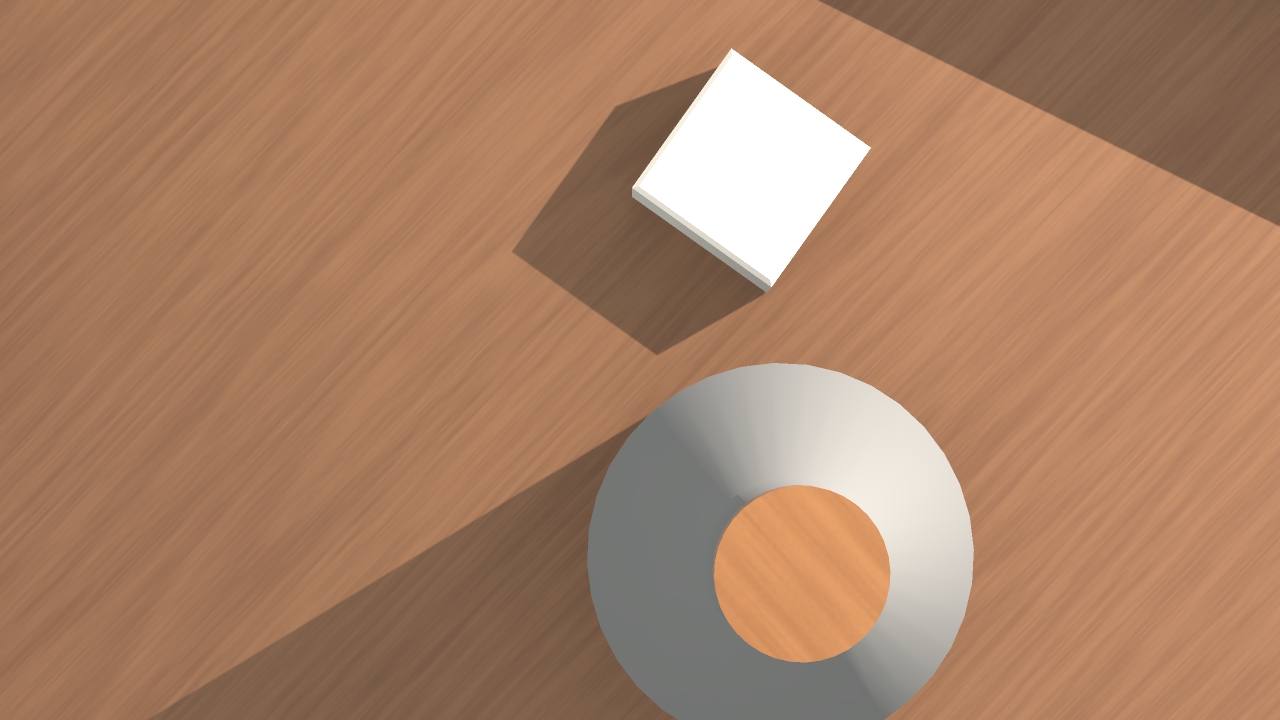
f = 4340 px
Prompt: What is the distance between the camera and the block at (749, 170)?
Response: 100.1 cm.

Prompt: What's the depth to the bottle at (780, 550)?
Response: 73.8 cm.

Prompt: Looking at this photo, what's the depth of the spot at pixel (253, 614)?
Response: 103.9 cm.

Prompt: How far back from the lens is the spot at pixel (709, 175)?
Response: 100.1 cm.

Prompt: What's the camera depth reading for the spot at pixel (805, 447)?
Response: 81.6 cm.

